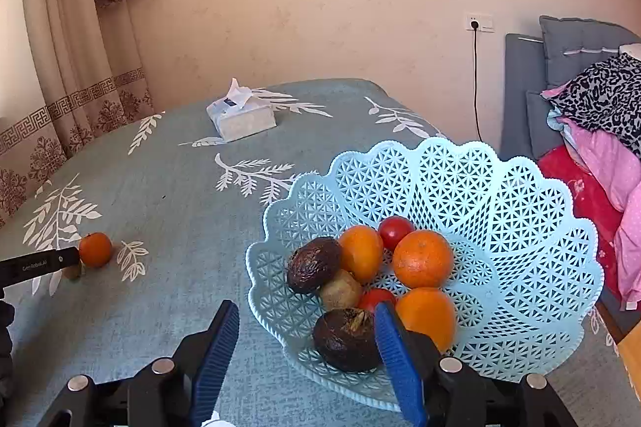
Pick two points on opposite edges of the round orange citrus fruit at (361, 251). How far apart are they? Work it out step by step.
True span ≈ 3.8 cm
Opposite edges: (358, 225), (365, 283)
Span in the image = √((365 - 358)² + (283 - 225)²) = 58 px
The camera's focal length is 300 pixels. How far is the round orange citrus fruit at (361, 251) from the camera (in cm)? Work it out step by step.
Depth = focal length × true span / span in the image = 300 × 3.8 / 58 = 19.7 cm
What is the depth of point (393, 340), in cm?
9.4
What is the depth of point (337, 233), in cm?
23.5
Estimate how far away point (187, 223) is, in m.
0.31
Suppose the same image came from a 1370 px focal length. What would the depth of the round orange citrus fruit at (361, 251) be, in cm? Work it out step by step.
Depth = focal length × true span / span in the image = 1370 × 3.8 / 58 = 89.8 cm
